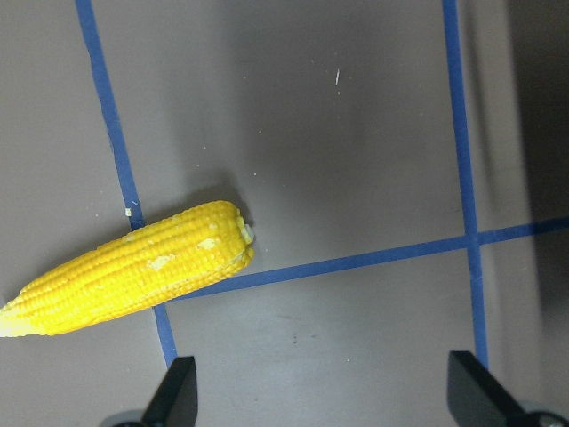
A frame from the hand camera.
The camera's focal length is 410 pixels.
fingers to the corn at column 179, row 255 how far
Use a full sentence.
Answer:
From the end effector fingertips to the corn it is 125 mm.
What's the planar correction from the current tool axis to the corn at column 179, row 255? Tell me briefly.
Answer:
Shift 79 mm to the left and 22 mm up.
